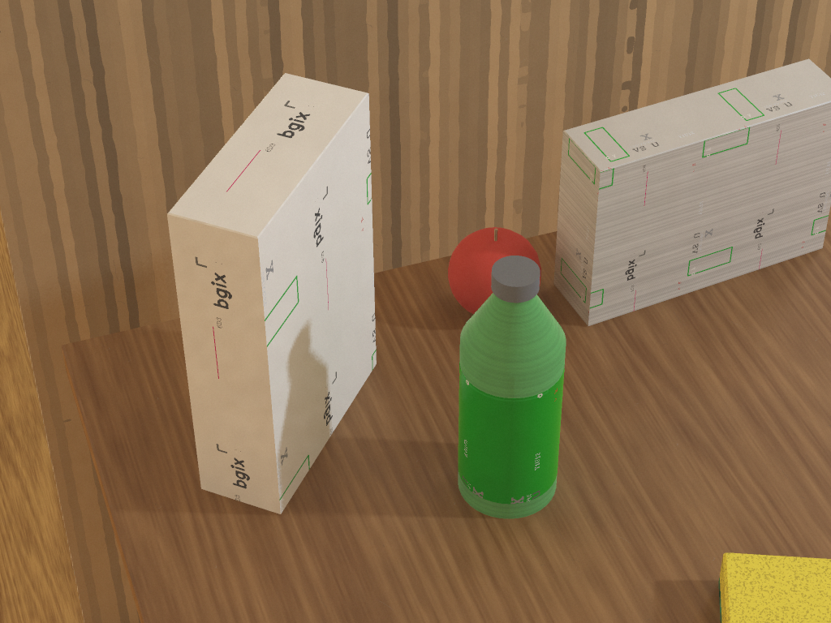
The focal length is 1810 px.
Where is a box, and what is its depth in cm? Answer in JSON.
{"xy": [694, 191], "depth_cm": 132.1}
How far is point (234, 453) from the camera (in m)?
1.201
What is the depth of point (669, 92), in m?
1.791
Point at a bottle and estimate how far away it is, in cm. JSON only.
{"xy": [510, 396], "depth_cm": 114.4}
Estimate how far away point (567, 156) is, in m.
1.307
